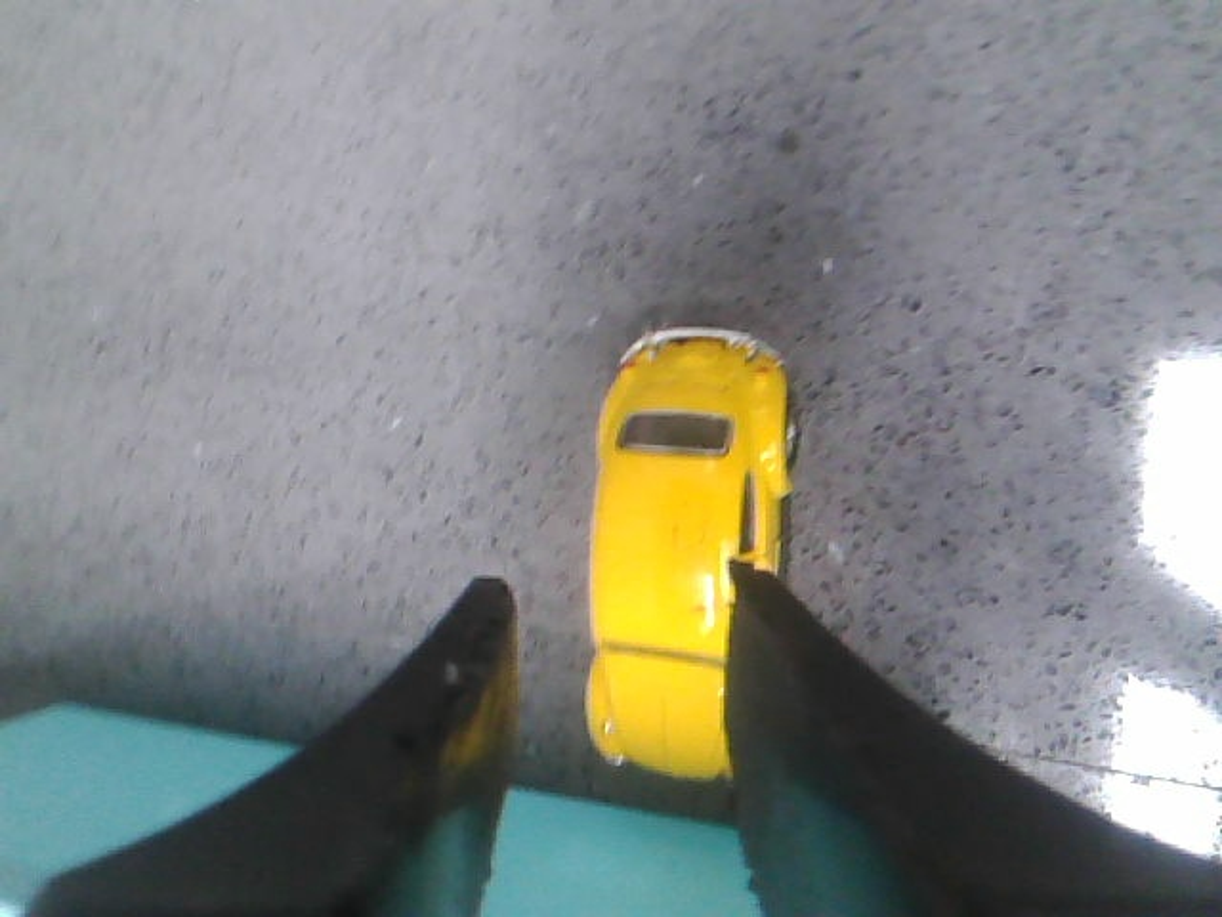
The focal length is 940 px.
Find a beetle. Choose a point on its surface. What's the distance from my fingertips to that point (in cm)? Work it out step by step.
Where the fingertips would meet: pixel (609, 688), depth ≈ 11.6 cm
Beetle: pixel (678, 554), depth ≈ 20.3 cm
Ahead = object depth - fingertip depth = 20.3 - 11.6 = 8.7 cm
Right of the fingertips ≈ 1.5 cm
Down from the fingertips ≈ -0.4 cm
Straight-line distance = √(ahead² + right² + down²) = √(8.7² + 1.5² + (-0.4)²) = 8.8 cm
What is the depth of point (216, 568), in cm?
29.1
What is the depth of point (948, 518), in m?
0.218
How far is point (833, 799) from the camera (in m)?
0.083
